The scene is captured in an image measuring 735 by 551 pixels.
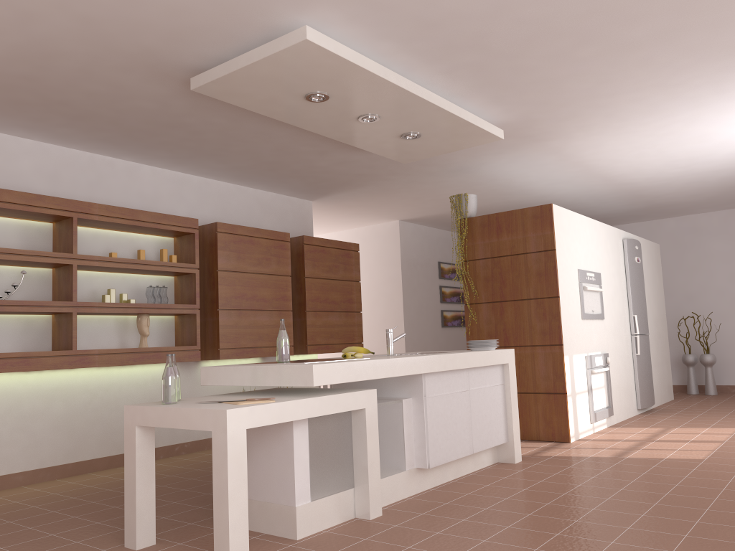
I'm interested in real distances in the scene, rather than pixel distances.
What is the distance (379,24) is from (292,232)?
380 cm

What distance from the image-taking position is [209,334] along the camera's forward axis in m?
5.54

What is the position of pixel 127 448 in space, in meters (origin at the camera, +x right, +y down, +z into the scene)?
(-1.12, 0.81, 2.96)

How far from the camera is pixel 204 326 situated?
5.60m

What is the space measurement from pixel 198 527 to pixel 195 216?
3.29 meters

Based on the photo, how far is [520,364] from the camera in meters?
5.51

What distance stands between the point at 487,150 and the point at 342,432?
10.4 feet

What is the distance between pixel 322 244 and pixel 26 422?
10.5 feet

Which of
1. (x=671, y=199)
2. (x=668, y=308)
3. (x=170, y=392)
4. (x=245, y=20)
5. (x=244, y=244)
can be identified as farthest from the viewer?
(x=668, y=308)

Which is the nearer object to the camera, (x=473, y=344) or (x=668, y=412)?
(x=473, y=344)

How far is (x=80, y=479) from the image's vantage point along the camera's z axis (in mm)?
4582

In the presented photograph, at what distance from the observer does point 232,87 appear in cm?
361

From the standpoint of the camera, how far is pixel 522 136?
517cm

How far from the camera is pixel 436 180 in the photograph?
6.47 metres

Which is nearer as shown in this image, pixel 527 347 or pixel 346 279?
pixel 527 347

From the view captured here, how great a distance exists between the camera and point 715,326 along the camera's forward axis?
27.3 ft

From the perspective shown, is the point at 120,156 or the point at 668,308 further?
the point at 668,308

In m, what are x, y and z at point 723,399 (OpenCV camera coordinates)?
(4.41, 1.53, 7.89)

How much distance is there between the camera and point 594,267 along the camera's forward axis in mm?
6147

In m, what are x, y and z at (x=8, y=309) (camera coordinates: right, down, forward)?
(-2.33, 0.22, 4.13)

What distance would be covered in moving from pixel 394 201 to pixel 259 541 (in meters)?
4.94

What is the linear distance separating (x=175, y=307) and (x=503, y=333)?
2.81 m

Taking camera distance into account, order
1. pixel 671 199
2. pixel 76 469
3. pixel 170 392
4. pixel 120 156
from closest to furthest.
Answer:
pixel 170 392, pixel 76 469, pixel 120 156, pixel 671 199
